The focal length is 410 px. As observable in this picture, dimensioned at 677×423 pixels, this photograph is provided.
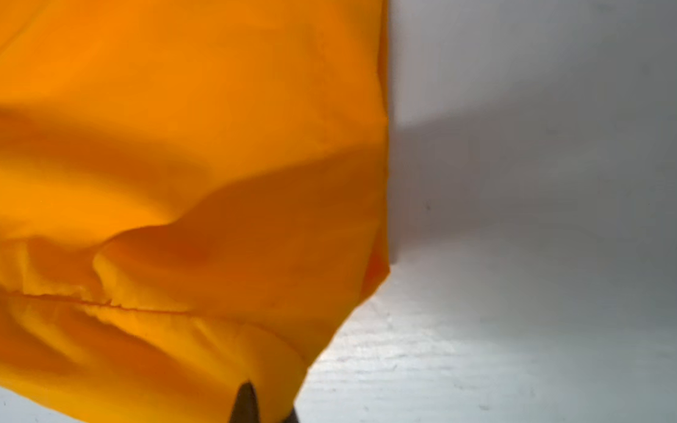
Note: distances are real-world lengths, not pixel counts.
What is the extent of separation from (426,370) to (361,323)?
0.079 ft

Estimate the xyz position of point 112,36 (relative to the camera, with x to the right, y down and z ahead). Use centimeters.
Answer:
(-9.0, -6.5, 14.4)

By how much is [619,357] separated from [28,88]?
0.756 ft

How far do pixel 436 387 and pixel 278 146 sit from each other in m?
0.091

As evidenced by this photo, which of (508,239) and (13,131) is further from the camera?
(13,131)

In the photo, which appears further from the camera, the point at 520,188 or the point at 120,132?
the point at 120,132

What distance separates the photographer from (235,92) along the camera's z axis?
139mm

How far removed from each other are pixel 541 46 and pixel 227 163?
0.102 m

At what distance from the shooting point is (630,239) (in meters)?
0.126

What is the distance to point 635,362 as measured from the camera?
0.132 m

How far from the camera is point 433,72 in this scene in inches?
5.12

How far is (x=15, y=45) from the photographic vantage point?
0.485 feet

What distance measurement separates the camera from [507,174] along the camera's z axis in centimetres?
13.1

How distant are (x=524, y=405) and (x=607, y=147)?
0.075 meters

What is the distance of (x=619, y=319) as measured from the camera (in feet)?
0.429

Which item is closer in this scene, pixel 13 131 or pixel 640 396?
pixel 640 396

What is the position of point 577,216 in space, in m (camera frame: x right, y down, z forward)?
(0.064, 0.000, 0.128)

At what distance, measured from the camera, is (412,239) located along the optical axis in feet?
0.466

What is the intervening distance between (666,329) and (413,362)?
66 millimetres

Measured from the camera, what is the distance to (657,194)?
12.3 cm

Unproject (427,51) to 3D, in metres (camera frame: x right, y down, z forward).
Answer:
(0.026, -0.046, 0.129)
